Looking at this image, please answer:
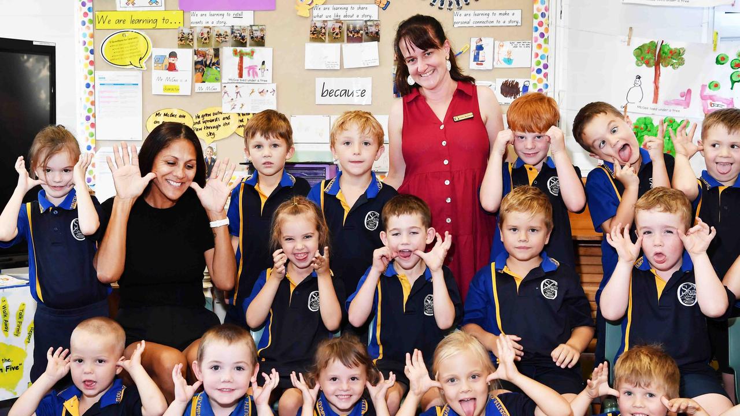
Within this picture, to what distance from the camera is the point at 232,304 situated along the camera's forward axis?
2707mm

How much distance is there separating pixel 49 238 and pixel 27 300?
27.3 inches

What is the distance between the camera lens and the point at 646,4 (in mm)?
3404

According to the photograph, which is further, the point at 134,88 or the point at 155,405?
the point at 134,88

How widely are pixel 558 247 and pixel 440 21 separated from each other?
1576 millimetres

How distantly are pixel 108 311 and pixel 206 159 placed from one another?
4.20ft

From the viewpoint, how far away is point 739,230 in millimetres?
2428

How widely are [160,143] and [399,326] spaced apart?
114 centimetres

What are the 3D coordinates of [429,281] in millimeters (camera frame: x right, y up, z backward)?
(212, -263, -2365)

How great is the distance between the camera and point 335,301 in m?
2.36

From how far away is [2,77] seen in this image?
337cm

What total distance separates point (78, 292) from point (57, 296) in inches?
2.8

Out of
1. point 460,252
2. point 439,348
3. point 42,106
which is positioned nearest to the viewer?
point 439,348

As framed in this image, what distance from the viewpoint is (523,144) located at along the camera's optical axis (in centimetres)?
260

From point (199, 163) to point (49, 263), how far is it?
66 cm

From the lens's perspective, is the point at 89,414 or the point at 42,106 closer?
the point at 89,414

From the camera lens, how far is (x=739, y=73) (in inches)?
130

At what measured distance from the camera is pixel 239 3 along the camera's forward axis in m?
3.62

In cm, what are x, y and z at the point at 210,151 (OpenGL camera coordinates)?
(-88, 31, -366)

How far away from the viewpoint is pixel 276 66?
3627 mm

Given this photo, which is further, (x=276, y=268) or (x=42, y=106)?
(x=42, y=106)

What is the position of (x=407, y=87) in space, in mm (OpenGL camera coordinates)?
(158, 511, -2809)

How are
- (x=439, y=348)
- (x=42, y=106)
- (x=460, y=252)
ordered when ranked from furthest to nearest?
(x=42, y=106) > (x=460, y=252) > (x=439, y=348)
